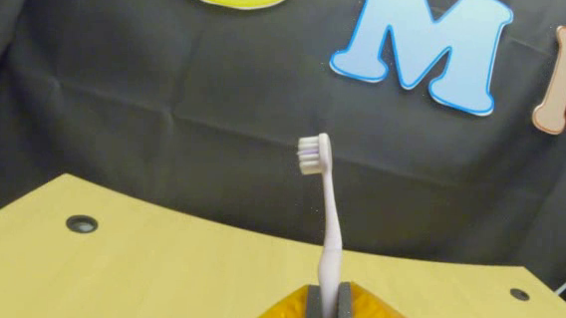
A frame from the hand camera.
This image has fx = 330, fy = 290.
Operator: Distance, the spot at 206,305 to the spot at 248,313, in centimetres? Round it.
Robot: ~6 centimetres
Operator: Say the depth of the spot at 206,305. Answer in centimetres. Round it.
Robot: ~40 centimetres
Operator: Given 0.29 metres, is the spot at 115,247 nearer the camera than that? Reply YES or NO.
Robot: NO
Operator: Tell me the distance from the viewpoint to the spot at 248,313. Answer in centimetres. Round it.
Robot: ~41 centimetres
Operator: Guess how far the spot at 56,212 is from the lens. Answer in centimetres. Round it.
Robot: ~49 centimetres
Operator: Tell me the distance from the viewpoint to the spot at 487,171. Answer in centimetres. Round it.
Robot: ~66 centimetres
